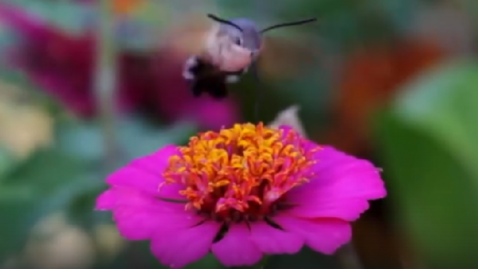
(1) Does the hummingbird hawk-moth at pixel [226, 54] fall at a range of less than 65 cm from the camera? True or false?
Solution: True
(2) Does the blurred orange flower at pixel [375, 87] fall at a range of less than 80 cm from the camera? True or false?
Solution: True
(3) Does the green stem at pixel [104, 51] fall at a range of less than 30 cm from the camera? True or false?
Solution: False
